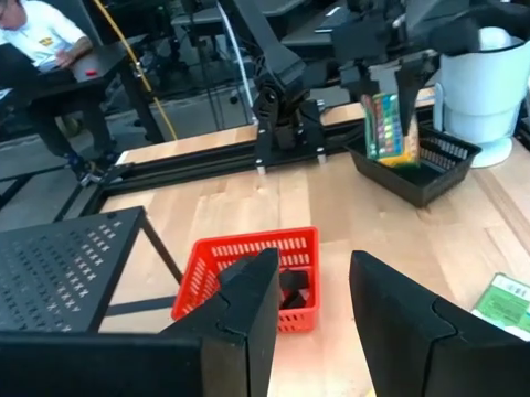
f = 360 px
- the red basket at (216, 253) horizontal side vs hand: left
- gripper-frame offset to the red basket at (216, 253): left 0.086 m, then down 0.152 m, then forward 0.292 m
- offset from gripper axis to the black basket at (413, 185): right 0.158 m, then down 0.077 m
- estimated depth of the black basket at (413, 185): 0.446 m
